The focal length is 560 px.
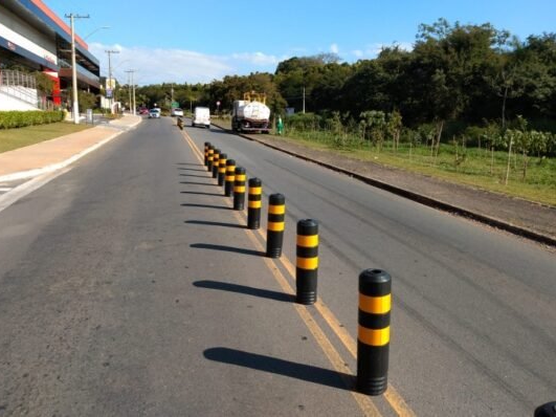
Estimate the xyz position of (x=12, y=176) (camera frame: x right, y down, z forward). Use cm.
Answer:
(-766, -92, 1622)

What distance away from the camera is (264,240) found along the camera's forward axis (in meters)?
8.67

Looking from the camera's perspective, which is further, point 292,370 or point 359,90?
point 359,90

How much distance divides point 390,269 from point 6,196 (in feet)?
32.1

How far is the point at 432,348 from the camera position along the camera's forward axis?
4.81 metres

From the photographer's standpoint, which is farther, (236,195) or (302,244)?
(236,195)

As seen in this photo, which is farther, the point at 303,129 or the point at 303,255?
the point at 303,129

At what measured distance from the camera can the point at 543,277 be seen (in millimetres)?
7267

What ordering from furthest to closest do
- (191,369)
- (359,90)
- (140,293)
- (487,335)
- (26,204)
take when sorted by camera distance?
(359,90)
(26,204)
(140,293)
(487,335)
(191,369)

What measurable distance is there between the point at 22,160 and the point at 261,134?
27725 mm

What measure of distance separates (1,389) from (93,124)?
53464mm

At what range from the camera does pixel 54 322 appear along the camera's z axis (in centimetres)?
526

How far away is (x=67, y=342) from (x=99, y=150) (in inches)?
957

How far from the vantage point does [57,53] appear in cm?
7750

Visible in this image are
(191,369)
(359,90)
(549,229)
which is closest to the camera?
(191,369)

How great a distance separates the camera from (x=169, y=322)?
17.3 ft

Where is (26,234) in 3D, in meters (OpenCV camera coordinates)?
(-4.06, 0.41, 9.09)

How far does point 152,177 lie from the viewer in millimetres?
16358

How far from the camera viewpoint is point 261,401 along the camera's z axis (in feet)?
12.6

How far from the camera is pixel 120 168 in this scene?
19.1 m

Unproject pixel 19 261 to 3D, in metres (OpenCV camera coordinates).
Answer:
(-3.40, 0.70, 7.40)

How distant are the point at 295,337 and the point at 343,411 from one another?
1235 millimetres

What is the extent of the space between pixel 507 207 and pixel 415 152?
21.9 meters
